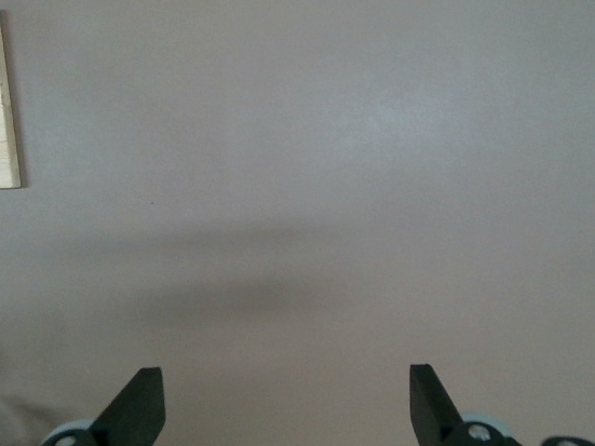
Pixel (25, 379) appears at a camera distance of 64 centimeters.
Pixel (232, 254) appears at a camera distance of 60 centimeters.
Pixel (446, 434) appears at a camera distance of 11 centimeters.
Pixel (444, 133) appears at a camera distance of 56 centimeters.
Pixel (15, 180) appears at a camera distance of 60 centimeters.
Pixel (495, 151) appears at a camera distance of 56 centimeters.
